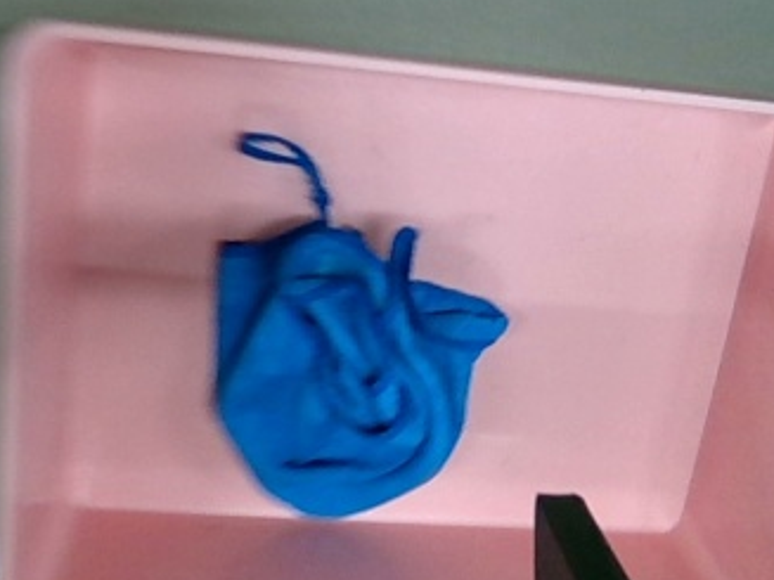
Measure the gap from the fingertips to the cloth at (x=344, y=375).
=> The cloth at (x=344, y=375) is 7.9 inches away.
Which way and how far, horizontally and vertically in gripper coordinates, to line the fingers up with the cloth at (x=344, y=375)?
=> Move 0.8 inches to the right and 1.6 inches down.
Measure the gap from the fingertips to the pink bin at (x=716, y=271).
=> The pink bin at (x=716, y=271) is 12.3 inches away.
